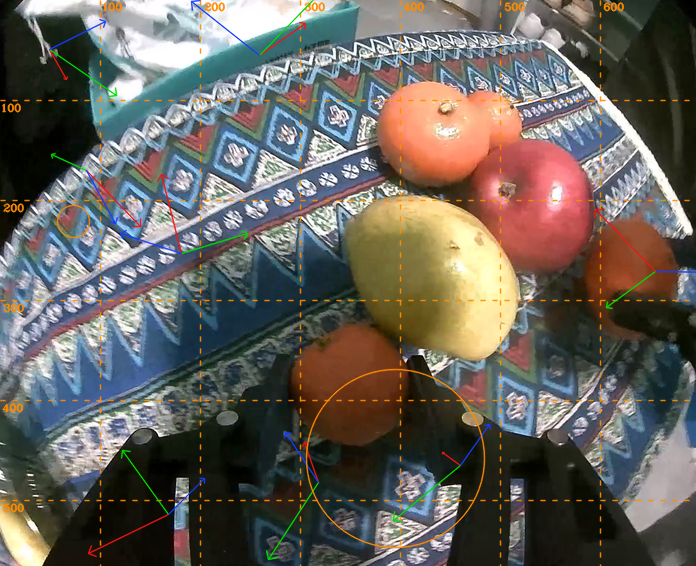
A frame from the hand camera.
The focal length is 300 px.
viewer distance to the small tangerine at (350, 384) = 9.3 cm.
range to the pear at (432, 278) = 9.8 cm.
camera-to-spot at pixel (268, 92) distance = 16.4 cm.
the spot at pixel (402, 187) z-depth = 17.0 cm.
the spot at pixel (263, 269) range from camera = 14.8 cm.
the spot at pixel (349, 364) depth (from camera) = 9.7 cm.
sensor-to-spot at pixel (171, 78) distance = 21.1 cm.
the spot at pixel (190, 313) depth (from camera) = 13.5 cm.
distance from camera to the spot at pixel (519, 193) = 11.3 cm.
